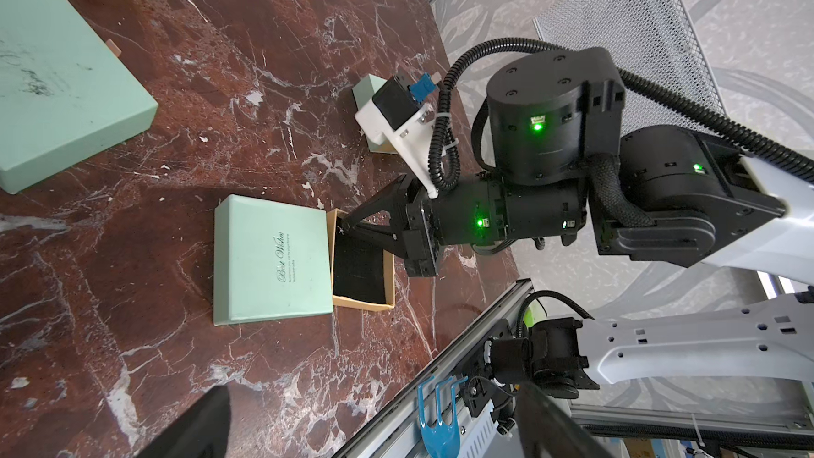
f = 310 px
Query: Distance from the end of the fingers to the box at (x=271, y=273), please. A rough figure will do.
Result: 172mm
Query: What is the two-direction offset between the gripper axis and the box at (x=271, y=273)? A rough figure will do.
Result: left by 80mm, down by 54mm
